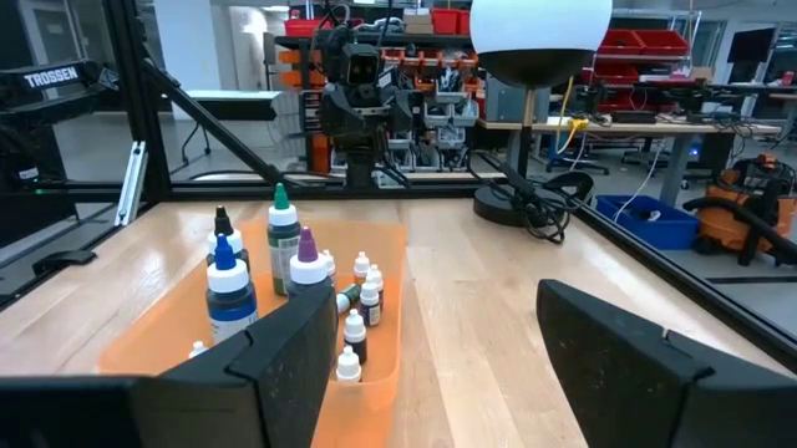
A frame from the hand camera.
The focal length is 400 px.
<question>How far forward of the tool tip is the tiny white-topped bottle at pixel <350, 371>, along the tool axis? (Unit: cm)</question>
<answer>Approx. 12.9 centimeters.</answer>
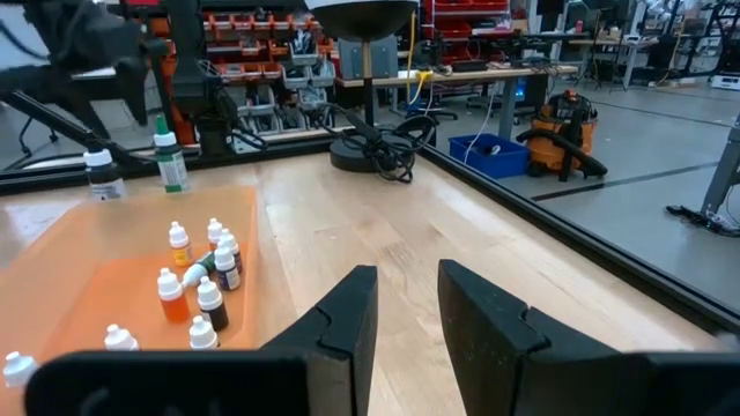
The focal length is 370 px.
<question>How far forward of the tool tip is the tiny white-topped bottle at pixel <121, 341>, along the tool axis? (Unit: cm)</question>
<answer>Approx. 10.1 centimeters.</answer>
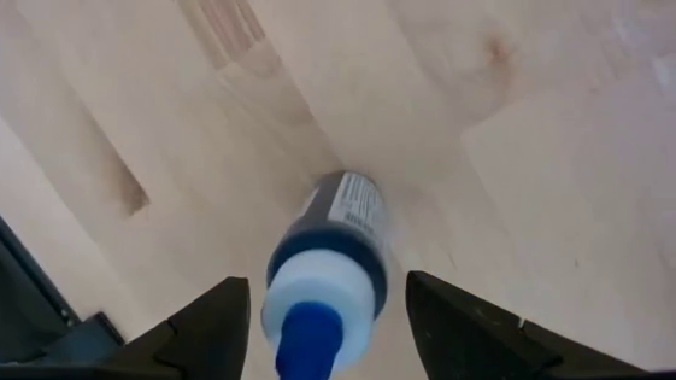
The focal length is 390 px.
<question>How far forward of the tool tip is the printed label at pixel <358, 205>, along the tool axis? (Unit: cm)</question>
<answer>Approx. 2.1 centimeters.</answer>
